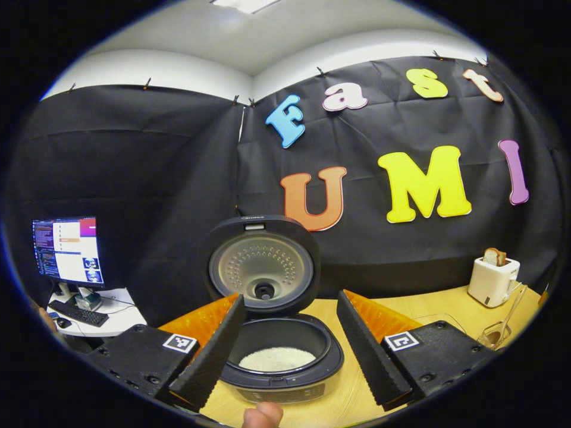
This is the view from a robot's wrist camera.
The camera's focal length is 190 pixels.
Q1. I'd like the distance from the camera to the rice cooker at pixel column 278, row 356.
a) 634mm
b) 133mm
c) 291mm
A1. c) 291mm

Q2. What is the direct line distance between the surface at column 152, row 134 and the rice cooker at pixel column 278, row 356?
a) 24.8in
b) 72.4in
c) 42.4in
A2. c) 42.4in

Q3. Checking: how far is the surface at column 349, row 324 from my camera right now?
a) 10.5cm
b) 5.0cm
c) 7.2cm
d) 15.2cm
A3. a) 10.5cm

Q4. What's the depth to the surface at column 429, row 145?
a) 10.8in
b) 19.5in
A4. b) 19.5in

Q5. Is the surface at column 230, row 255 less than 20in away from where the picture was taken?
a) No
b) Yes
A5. b) Yes

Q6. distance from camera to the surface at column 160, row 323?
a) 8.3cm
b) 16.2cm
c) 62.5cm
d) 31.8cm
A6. c) 62.5cm

